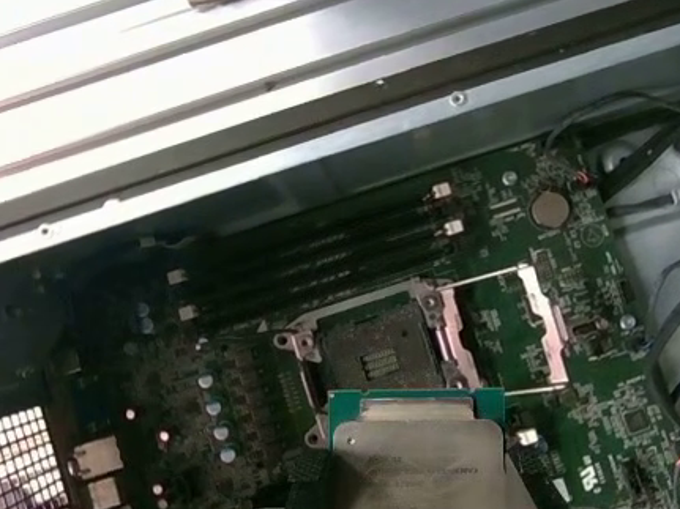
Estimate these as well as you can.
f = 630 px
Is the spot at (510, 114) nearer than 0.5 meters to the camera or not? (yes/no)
Yes.

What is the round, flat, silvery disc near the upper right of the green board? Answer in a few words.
A coin cell battery

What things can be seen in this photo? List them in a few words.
Circuit board, processor, socket, memory slots, coin battery, cables, metal case

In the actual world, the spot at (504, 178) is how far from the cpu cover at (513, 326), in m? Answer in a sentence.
It comes to 0.081 meters.

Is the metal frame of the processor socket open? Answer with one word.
Yes

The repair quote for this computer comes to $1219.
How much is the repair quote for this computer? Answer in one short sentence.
The repair quote is $1219.

